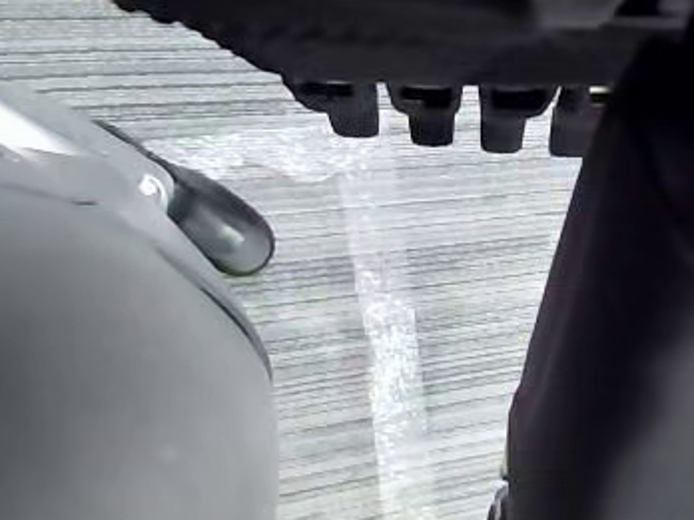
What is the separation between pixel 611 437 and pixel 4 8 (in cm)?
62.0

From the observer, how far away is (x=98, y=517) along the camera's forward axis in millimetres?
112

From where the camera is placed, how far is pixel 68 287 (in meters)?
0.148

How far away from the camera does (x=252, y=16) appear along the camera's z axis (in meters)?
0.065

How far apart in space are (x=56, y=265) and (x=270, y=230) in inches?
15.02

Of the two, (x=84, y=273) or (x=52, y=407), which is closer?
(x=52, y=407)

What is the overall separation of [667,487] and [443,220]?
1.719 ft

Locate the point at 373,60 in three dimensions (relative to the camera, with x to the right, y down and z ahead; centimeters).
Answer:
(0.3, -2.5, 7.5)

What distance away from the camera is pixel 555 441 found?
2.90 inches

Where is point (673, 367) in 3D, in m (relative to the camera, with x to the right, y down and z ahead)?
(0.033, 0.011, 0.055)

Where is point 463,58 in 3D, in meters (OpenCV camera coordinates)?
(0.014, -0.024, 0.068)

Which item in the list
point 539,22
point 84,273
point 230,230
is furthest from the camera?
point 230,230

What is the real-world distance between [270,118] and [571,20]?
0.531 meters

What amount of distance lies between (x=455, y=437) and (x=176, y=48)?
451mm

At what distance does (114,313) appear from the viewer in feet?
0.496

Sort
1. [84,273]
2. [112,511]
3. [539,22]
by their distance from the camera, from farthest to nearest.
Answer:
1. [84,273]
2. [112,511]
3. [539,22]

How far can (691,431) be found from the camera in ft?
0.188

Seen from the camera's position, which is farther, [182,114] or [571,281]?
[182,114]

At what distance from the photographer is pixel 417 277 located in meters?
0.588

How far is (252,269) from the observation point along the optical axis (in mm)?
529

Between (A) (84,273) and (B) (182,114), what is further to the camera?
(B) (182,114)

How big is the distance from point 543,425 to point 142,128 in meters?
0.543

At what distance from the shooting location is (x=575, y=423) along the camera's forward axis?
69 mm
